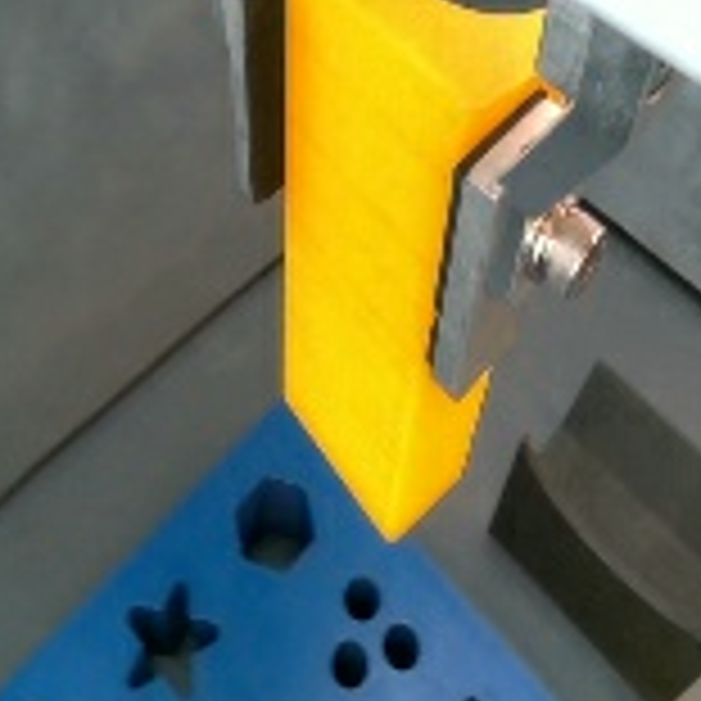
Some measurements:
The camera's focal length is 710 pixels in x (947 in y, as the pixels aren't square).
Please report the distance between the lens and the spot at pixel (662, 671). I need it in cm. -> 36.7 centimetres.
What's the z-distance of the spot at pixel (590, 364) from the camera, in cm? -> 49.9 centimetres.
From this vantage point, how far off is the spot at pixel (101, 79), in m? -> 0.438 metres.
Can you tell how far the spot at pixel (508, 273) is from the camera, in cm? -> 11.9 centimetres.
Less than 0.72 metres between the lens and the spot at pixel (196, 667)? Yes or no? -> Yes.
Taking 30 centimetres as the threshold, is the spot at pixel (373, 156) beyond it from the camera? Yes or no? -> No.
